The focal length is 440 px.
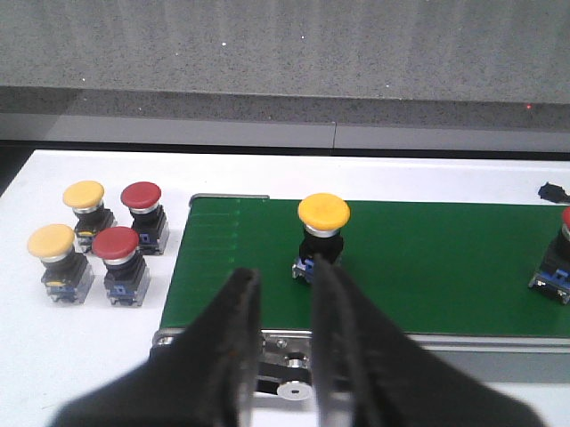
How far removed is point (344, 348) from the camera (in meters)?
0.082

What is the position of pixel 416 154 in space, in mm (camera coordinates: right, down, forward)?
(185, -56, 619)

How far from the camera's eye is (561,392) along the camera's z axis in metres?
0.369

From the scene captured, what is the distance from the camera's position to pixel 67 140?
612mm

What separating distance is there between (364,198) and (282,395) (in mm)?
279

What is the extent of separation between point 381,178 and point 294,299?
0.921 feet

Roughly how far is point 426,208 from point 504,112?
222 millimetres

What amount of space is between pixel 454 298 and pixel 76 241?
38.4 centimetres

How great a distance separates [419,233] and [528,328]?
0.376 feet

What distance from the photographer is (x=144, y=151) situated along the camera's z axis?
2.020ft

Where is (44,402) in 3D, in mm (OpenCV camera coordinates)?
(-192, 167, 351)

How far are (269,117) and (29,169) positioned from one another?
1.045 ft

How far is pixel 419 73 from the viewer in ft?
1.962

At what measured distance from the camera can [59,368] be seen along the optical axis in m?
0.373

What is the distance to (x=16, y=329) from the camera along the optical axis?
0.400 m

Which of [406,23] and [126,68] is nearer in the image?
[126,68]

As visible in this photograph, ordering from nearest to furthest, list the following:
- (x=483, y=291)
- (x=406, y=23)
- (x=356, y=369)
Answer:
(x=356, y=369), (x=483, y=291), (x=406, y=23)

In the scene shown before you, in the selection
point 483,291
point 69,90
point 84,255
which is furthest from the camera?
point 69,90

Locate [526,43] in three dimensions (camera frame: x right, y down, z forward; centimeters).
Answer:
(37.4, -23.5, 68.5)

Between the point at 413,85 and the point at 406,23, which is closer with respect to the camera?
the point at 413,85

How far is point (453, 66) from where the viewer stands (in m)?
0.617

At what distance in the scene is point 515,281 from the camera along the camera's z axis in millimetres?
368

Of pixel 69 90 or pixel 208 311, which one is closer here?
pixel 208 311
